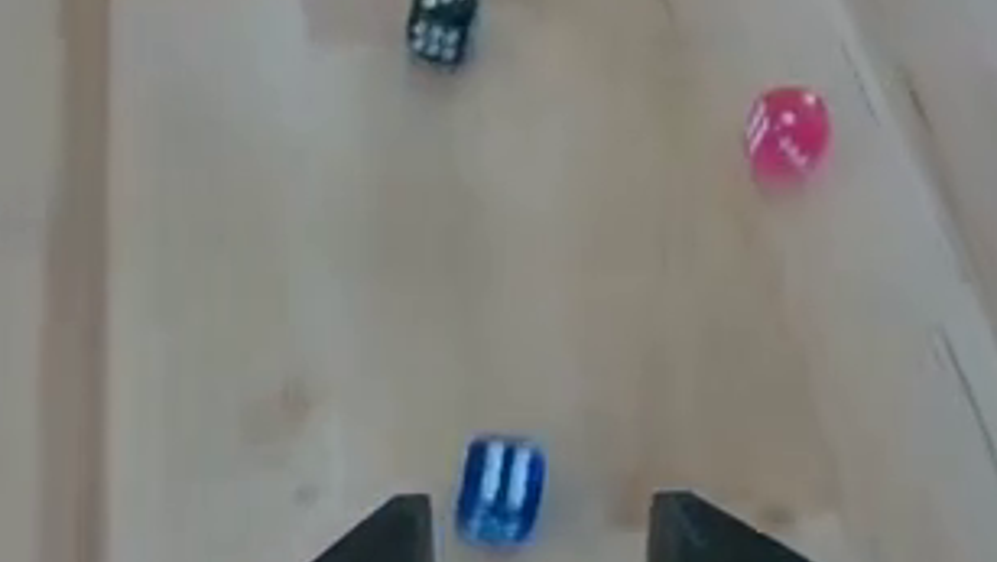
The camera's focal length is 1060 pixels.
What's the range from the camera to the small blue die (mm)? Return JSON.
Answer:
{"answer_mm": 179}
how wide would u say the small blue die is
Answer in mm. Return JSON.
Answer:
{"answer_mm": 13}
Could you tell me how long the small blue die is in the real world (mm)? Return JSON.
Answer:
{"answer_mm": 18}
